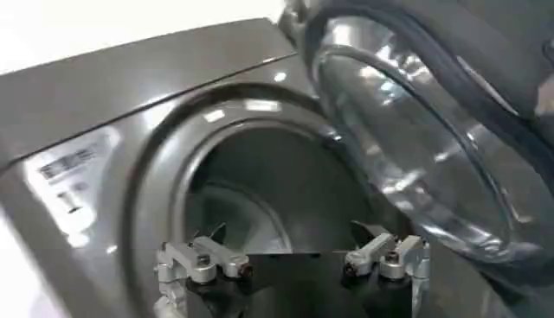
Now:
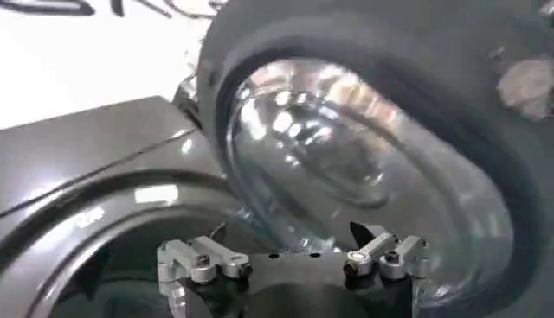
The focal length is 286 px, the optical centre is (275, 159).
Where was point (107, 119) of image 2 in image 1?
[223, 36]
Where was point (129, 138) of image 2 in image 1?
[240, 54]
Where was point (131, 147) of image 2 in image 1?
[242, 62]
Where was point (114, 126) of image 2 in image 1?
[229, 42]
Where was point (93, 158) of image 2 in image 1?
[214, 68]
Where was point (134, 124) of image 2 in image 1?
[244, 42]
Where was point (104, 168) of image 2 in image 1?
[220, 79]
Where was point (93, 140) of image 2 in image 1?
[213, 52]
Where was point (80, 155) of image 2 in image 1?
[205, 64]
